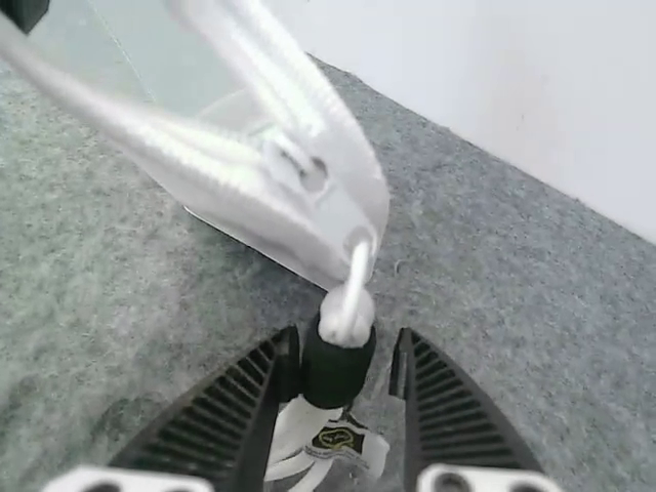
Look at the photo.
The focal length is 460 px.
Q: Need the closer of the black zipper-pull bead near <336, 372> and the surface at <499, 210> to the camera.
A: Going with the black zipper-pull bead near <336, 372>.
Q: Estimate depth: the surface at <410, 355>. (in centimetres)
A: It's 11.7 cm away.
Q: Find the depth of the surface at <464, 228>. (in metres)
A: Approximately 0.341 m.
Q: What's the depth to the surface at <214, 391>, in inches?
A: It's roughly 3.9 in from the lens.
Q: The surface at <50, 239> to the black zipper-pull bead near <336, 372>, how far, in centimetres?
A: Estimated: 22.0 cm.
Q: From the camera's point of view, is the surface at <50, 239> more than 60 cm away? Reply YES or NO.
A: NO
